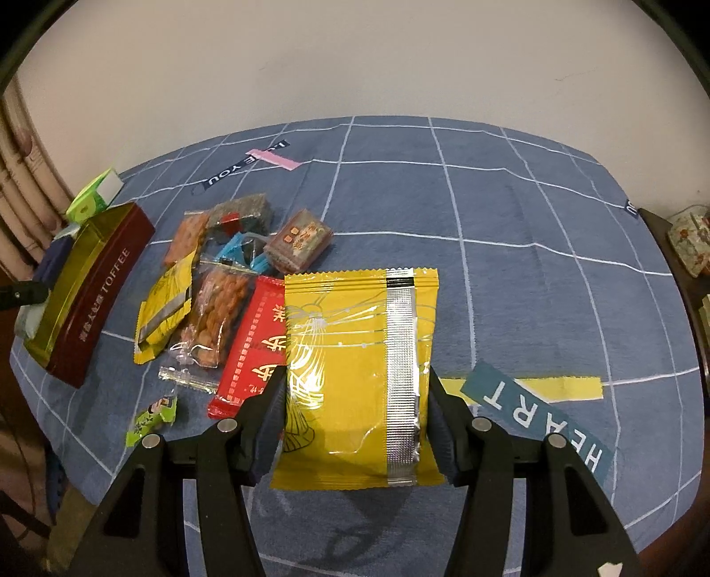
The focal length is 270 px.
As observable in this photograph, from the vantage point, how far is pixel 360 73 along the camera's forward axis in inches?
12.82

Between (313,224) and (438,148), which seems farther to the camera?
(438,148)

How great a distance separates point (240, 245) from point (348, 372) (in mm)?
154

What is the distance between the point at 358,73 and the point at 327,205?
0.281 m

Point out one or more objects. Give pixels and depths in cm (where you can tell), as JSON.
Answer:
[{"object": "yellow snack packet", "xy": [355, 369], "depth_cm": 10.3}, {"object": "navy packet", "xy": [53, 262]}, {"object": "tin", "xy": [96, 289]}, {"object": "dark snack bag", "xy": [242, 213], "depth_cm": 22.6}, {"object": "small green candy", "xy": [153, 417], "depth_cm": 14.0}, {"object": "brown wrapped block", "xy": [300, 240], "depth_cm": 19.8}]

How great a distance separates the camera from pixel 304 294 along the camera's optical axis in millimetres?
120

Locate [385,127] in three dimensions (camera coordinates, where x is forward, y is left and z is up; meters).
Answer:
(0.352, -0.049, 0.262)

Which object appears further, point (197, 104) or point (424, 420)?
point (197, 104)

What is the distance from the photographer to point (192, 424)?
0.502 feet

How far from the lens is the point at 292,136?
1.206 feet

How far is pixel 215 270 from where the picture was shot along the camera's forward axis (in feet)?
0.646

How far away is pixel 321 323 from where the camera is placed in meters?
0.113

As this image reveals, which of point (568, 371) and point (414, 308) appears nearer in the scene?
point (414, 308)

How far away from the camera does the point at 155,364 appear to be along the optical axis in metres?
0.181

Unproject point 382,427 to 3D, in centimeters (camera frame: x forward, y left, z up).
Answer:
(9.3, -1.1, -4.6)

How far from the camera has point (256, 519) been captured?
0.389ft

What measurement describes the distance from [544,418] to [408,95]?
462 millimetres
